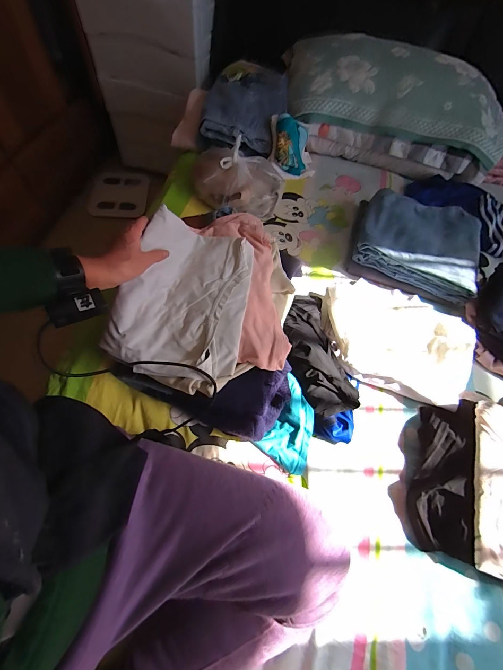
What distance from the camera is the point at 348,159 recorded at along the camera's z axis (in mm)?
1014

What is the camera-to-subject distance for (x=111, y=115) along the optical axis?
1.393m

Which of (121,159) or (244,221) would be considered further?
(121,159)

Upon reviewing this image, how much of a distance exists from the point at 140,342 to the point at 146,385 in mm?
94

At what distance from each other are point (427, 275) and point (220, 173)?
0.585 meters

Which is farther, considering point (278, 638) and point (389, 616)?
point (389, 616)

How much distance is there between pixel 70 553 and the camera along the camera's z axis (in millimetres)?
296

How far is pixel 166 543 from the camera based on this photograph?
0.380 meters

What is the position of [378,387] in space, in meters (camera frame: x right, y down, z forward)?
(0.268, 0.110, 0.638)

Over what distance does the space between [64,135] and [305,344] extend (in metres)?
1.504

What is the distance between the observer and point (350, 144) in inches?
37.59

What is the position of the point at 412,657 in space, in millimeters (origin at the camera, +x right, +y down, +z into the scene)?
(231, 465, 445)

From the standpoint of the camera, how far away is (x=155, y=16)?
1.026m

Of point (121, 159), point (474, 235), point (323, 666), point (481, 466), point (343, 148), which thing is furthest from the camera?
point (121, 159)

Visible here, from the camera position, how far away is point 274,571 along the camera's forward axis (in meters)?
0.367

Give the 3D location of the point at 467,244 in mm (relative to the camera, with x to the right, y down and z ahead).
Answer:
(565, -238, 787)

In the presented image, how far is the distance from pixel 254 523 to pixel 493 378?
631 mm

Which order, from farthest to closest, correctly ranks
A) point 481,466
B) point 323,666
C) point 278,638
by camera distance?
point 481,466 → point 323,666 → point 278,638

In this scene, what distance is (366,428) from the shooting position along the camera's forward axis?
23.41 inches

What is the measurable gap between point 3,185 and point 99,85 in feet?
1.979

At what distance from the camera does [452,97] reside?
2.939 feet

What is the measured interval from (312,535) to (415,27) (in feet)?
5.430

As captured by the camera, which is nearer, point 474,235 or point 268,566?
point 268,566
